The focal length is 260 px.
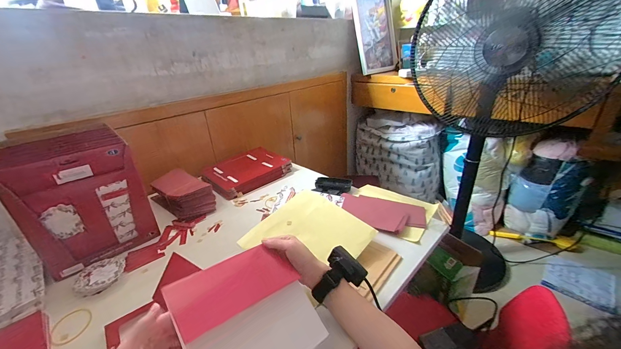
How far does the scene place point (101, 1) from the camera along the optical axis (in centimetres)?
71.9

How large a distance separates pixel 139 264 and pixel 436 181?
4.707 ft

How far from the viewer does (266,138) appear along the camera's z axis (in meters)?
1.140

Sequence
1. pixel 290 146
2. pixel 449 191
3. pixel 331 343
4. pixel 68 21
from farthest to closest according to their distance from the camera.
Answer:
pixel 449 191, pixel 290 146, pixel 68 21, pixel 331 343

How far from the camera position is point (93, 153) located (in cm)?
51.9

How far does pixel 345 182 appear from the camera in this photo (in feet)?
2.659

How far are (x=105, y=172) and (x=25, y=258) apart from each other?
25.6 cm

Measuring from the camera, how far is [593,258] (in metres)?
1.173

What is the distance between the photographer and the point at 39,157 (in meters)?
0.476

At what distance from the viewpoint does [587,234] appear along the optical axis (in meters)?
1.203

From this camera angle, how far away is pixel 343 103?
154.1 centimetres

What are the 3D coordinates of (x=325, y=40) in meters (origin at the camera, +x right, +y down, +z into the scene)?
(0.072, -0.649, 1.264)

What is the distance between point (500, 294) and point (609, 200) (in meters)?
0.589

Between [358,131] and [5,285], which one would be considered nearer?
[5,285]

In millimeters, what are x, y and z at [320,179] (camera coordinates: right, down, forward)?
(33, 17, 839)

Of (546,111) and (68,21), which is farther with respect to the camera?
(546,111)

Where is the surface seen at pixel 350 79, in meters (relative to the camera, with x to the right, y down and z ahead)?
(0.222, -0.529, 1.455)

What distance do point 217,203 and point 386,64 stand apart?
1351 mm

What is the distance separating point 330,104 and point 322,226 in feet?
3.593

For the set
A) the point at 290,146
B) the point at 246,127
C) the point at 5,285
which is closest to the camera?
the point at 5,285

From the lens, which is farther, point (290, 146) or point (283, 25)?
point (290, 146)

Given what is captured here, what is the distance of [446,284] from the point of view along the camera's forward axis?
2.457ft

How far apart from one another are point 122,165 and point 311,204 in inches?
16.37
